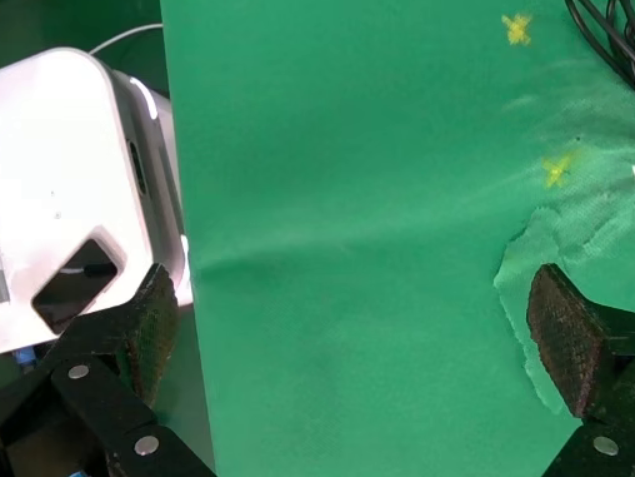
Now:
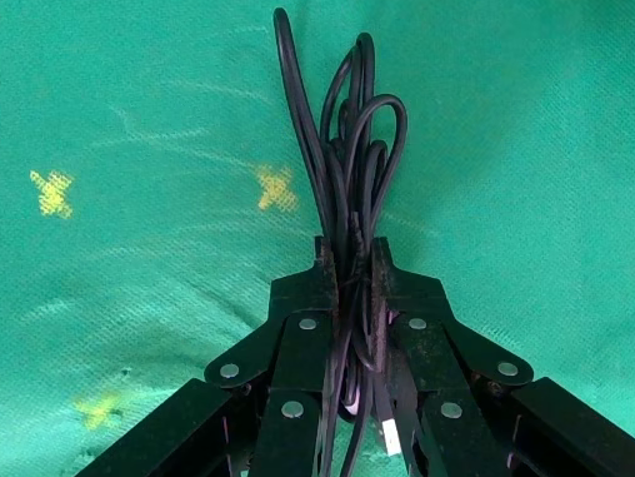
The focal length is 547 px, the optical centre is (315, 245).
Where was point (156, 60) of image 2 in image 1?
out of view
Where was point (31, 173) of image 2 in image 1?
[502, 16]
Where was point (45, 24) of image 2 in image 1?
out of view
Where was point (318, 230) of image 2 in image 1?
out of view
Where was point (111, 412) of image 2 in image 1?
[564, 172]
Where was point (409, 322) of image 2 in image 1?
on the gripper
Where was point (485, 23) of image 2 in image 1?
out of view
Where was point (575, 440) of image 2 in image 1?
on the gripper
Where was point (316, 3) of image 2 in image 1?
out of view
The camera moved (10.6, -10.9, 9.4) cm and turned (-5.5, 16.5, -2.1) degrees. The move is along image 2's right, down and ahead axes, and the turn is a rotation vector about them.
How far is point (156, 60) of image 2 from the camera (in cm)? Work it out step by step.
Same point in image 1: out of view, so can't triangulate
Depth ~ 16.7 cm
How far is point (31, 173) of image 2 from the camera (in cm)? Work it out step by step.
Same point in image 1: (502, 16)
Lens distortion: small
With the camera's turn undone = (502, 16) rotated by (5.5, -16.5, 2.1) degrees = (351, -29)
Shift in x = 351 - 31 = 320 px
Pixels from centre = 351 - 315 = 36 px
Depth = (focal length * move right - pixels from centre * move ahead) / shift = (547 * 10.6 - 36 * 9.4) / 320 = (5798.2 - 338.4) / 320 = 5459.8 / 320 = 17.1 cm
